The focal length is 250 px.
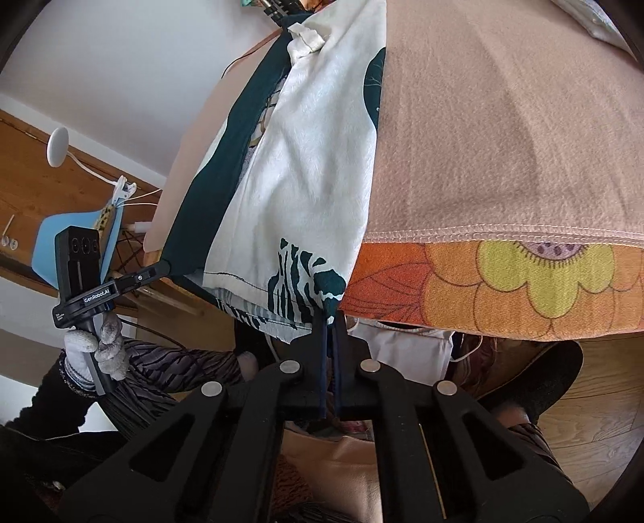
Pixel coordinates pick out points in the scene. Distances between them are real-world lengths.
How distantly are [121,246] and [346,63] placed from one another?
105.6 centimetres

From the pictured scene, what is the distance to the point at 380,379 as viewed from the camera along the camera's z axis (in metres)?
0.070

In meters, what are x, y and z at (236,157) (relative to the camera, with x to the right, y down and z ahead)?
(-0.091, -0.103, 0.233)

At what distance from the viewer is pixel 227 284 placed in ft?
0.583

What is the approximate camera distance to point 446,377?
35.5 cm

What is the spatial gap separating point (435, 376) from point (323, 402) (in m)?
0.379

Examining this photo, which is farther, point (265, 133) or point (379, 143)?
point (265, 133)

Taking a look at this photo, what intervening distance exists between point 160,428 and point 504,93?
223 millimetres

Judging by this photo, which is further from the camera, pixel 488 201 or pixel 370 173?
pixel 370 173

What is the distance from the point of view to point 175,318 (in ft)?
3.829

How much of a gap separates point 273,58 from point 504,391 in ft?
2.195

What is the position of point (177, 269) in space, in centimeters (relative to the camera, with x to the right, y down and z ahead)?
(-15.2, 1.4, 22.5)

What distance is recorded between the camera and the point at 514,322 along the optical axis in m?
0.086

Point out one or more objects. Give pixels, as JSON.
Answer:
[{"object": "blue chair", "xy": [48, 241]}, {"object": "white lamp", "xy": [58, 147]}]

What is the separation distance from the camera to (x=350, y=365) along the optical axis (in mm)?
80

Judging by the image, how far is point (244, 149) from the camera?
0.230m

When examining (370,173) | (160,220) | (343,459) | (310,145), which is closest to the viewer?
(370,173)

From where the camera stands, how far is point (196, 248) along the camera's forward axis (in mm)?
225
